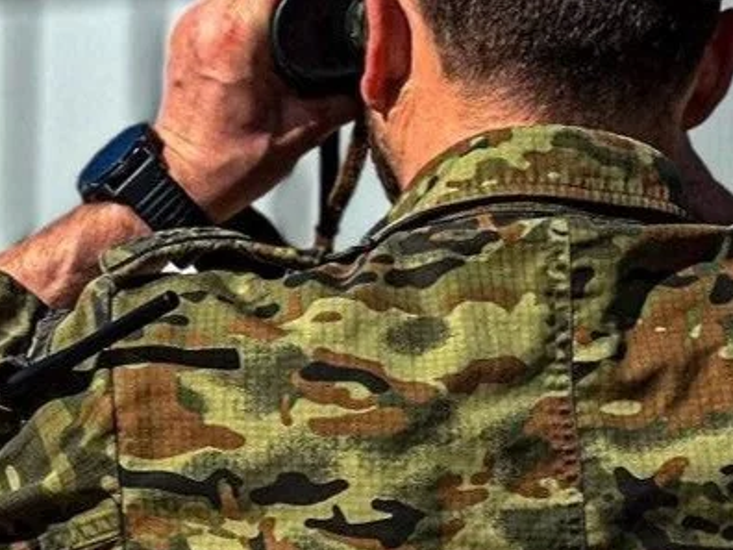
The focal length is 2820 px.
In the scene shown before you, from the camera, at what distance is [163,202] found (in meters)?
2.12

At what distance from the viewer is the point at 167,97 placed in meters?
2.18

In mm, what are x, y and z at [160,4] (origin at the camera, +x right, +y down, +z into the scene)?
(-1237, -1620, 16895)

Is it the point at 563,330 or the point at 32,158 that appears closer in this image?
the point at 563,330

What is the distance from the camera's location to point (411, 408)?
187 cm

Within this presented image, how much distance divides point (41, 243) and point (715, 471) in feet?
1.71

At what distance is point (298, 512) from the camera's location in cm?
188

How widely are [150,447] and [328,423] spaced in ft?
0.39

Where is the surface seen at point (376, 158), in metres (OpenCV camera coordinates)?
(0.01, -0.09, 2.06)

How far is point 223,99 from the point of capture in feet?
7.02

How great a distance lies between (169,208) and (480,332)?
34cm

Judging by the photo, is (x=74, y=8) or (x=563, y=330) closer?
(x=563, y=330)

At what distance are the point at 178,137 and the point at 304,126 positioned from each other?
0.10 m

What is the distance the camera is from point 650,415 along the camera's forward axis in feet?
6.20

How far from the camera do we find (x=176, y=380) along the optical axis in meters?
1.87

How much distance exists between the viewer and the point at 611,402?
1.88 m

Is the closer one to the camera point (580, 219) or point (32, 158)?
point (580, 219)

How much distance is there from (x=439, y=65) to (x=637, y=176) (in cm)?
16

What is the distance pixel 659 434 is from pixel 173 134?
0.48 m

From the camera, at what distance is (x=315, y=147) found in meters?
2.21

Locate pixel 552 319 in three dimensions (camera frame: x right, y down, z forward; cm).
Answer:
(12, 3, 189)
